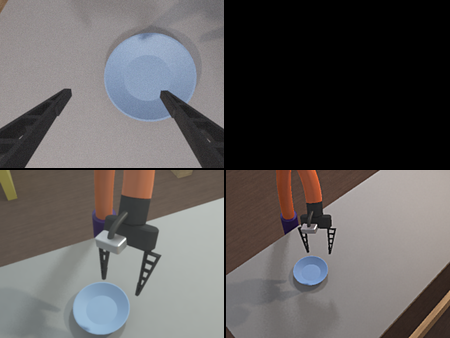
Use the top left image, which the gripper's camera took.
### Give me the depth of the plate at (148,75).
24.3 cm

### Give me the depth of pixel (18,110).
30.9 cm

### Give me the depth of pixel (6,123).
31.3 cm

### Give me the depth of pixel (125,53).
24.8 cm

